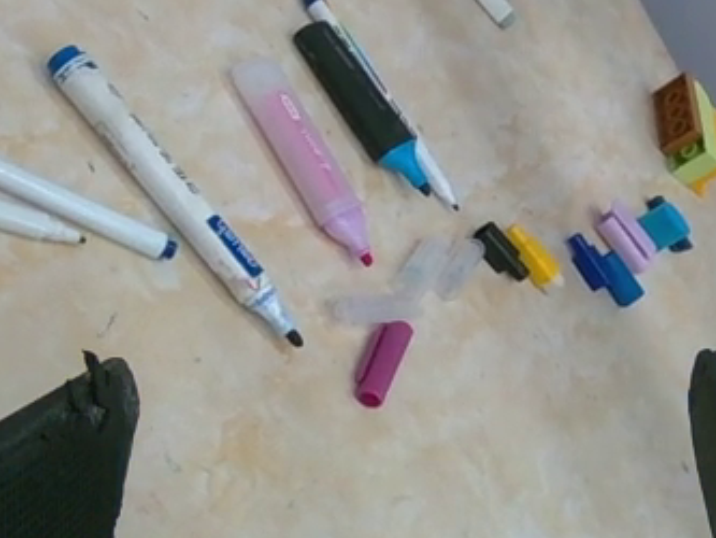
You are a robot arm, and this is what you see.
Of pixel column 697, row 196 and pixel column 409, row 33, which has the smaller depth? pixel column 409, row 33
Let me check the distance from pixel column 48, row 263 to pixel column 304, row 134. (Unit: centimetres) 13.1 cm
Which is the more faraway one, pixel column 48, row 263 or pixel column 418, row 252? pixel column 418, row 252
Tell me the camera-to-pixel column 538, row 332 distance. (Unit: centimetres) 47.4 cm
